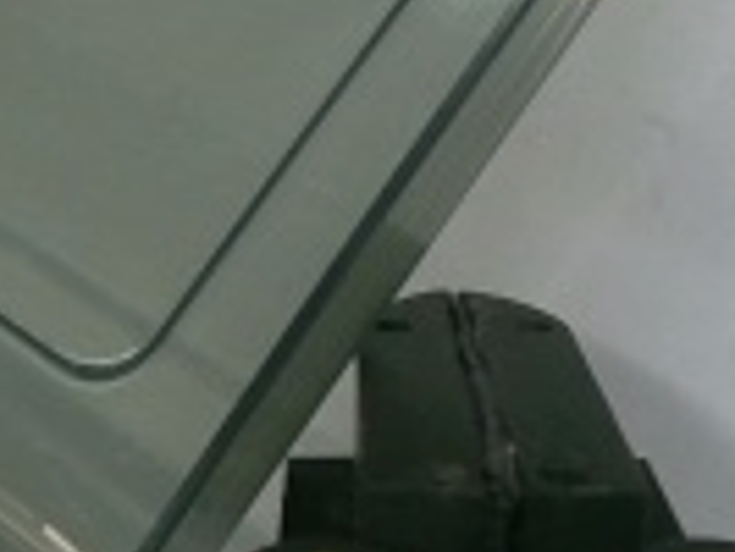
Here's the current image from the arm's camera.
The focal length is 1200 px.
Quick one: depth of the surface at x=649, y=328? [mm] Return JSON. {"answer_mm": 118}
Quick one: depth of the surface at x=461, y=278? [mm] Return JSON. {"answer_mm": 111}
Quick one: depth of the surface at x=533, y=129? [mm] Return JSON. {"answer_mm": 129}
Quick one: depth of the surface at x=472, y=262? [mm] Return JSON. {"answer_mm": 115}
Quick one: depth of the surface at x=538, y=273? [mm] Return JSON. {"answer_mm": 122}
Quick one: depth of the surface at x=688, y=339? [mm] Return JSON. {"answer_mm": 117}
